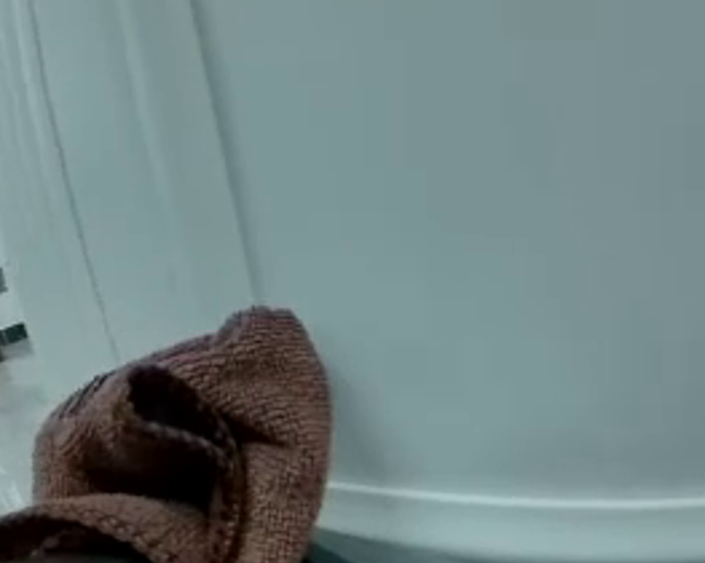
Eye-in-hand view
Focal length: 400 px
Question: Report the depth value at the surface at (301, 529).
Answer: approximately 0.074m

Question: How far does the surface at (339, 553) sit from the surface at (298, 371)?
Answer: approximately 0.042m

Question: In this picture, how far from the camera is the surface at (237, 400)?
Answer: approximately 0.077m

Question: Less than 0.05m between the lens and the surface at (215, 384)?
Answer: no

Question: camera to the surface at (4, 360) distance pls
Answer: approximately 1.398m

Question: How far off is the surface at (339, 553) from whoever took this picture?
Answer: approximately 0.077m

